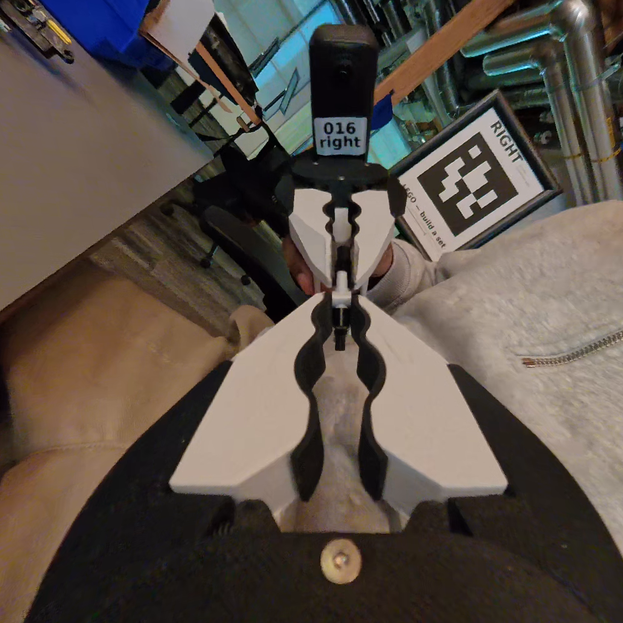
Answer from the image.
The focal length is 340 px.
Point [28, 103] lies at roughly two hundred thirty-seven millimetres from the camera.
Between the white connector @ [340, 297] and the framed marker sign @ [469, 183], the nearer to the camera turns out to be the white connector.
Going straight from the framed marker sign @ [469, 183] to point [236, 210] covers one thousand seven hundred forty-two millimetres.
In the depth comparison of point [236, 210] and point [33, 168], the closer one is point [33, 168].
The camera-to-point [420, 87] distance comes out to four thousand three hundred thirty millimetres.
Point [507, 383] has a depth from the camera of two hundred three millimetres.
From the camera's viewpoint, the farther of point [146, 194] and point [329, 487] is point [146, 194].
